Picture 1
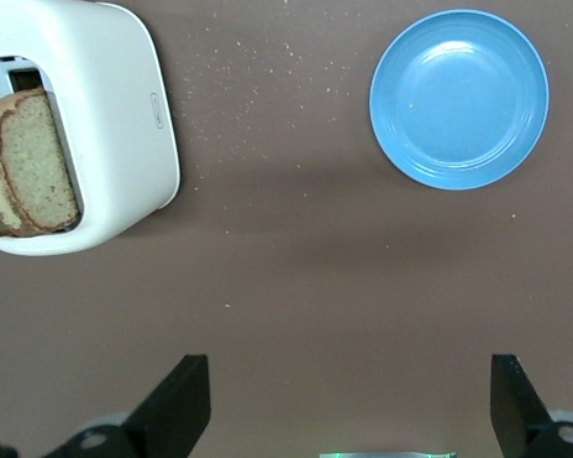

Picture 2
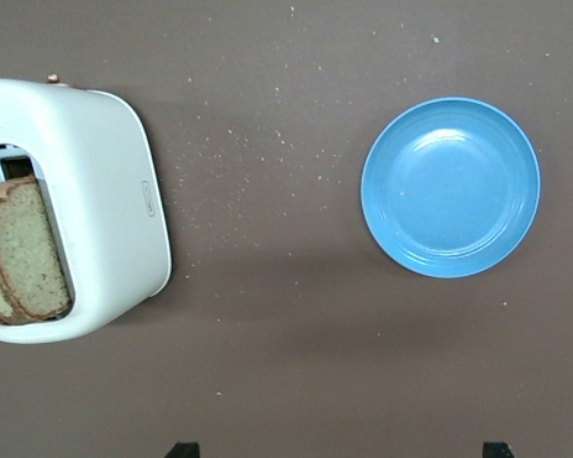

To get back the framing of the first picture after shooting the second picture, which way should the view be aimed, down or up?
Down

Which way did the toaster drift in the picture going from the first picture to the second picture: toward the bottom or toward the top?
Toward the bottom

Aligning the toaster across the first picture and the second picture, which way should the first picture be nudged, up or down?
Down

